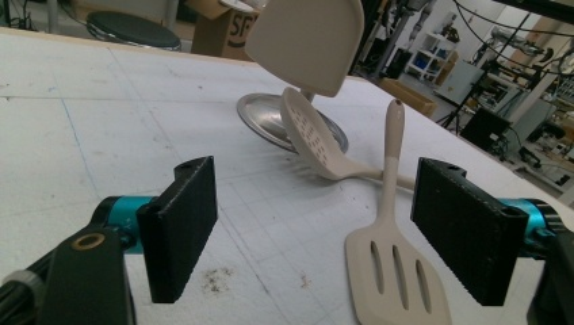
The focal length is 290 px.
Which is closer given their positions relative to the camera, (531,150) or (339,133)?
(339,133)

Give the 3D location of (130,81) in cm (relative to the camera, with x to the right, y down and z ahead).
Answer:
(-16.6, -8.5, 30.9)

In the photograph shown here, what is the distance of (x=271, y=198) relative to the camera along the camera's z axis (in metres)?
0.238

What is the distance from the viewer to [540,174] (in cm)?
299.9

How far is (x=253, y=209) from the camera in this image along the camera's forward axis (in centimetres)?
22.1

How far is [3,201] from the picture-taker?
15.6 cm

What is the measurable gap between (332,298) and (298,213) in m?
0.072

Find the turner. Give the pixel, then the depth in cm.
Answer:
(395, 270), 21.5 cm

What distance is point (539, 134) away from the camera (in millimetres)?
2907

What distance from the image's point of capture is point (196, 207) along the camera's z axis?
0.084 metres

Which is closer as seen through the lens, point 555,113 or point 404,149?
point 404,149

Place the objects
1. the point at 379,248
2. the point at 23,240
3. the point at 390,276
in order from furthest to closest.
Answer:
the point at 379,248
the point at 390,276
the point at 23,240

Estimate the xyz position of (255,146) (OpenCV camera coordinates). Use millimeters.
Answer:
(-32, -15, 294)

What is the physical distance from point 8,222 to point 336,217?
21.0 centimetres

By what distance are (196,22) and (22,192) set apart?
187.2 centimetres

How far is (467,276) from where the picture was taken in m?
0.078

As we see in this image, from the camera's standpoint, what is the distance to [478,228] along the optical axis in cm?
7.3

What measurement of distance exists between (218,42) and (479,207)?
185.6 centimetres
